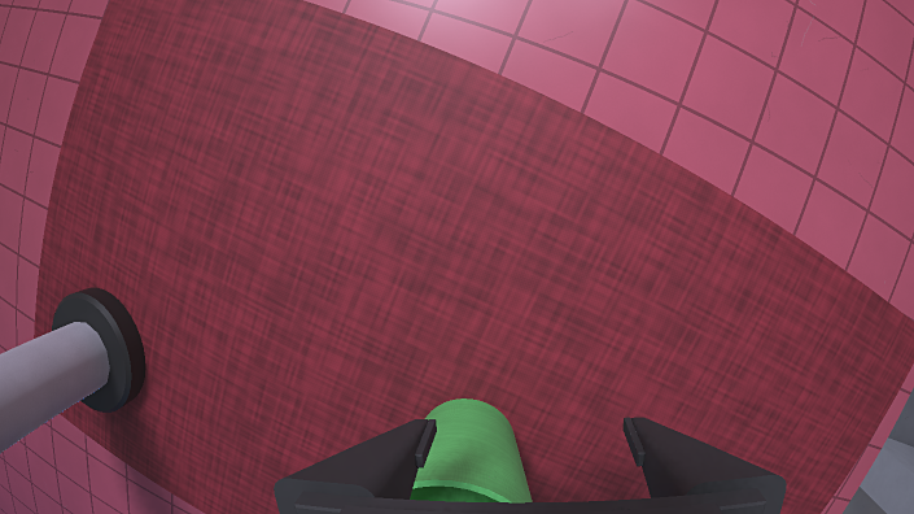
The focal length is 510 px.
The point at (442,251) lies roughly 14.4 cm from the fingertips.
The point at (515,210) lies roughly 14.4 cm from the fingertips.
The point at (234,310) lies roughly 22.1 cm from the fingertips.
